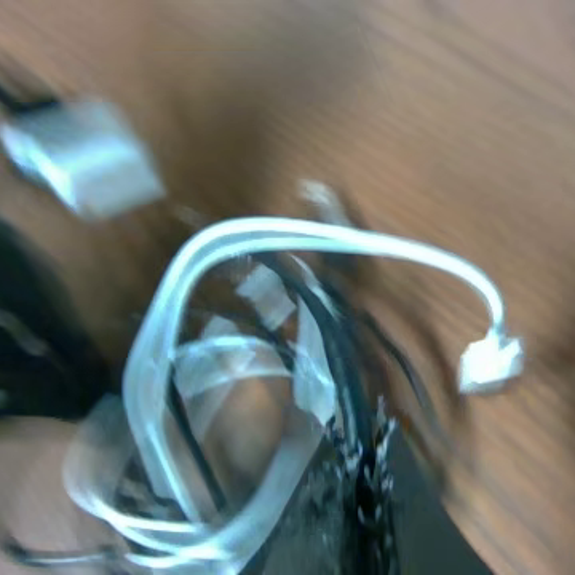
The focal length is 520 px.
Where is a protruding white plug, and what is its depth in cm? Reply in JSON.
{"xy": [494, 353], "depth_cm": 21.3}
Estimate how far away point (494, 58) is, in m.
0.28
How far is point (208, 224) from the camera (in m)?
0.28
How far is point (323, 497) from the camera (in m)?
0.07
